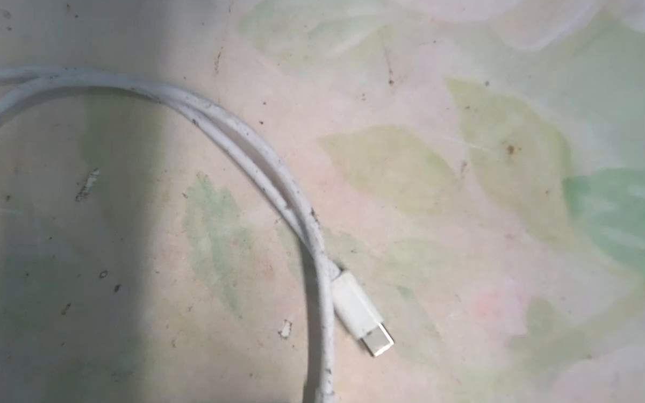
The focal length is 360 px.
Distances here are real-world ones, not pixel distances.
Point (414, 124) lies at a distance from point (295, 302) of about 6cm.
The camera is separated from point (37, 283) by 10cm.
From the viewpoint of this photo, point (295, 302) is 11cm away.
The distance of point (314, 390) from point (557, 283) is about 8cm.
